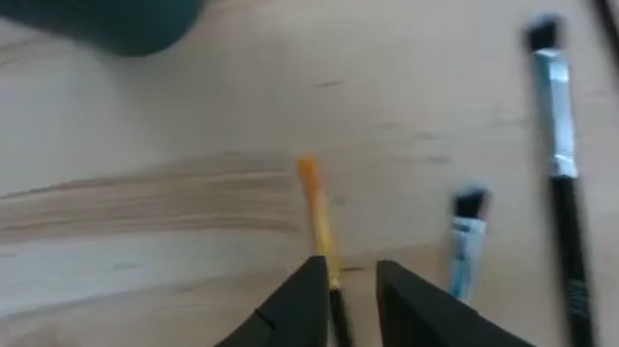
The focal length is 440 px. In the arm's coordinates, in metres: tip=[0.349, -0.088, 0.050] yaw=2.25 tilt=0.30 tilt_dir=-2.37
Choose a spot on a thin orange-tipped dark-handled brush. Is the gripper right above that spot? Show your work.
Thin orange-tipped dark-handled brush: pixel (319, 229)
Going straight down, the gripper lands at: (345, 249)
Error right in the image ≈ -0.009 m
Error up in the image ≈ 0.007 m
Image right, in the arm's axes = (cos(yaw), sin(yaw)) = (cos(2.25), sin(2.25)) = (-0.628, 0.778)
Image up, in the arm's axes = (-sin(yaw), cos(yaw)) = (-0.778, -0.628)
Move = error right × image right + error up × image up = -0.009 × (-0.628, 0.778) + 0.007 × (-0.778, -0.628) = (0.000, -0.011) m
New position = tip + move = (0.349, -0.088) + (0.000, -0.011) = (0.349, -0.099) m
Distance to move = √(0.000² + (-0.011)²) = 0.011 m
Lined up (within 0.02 m)? 0.011 < 0.02, so yes
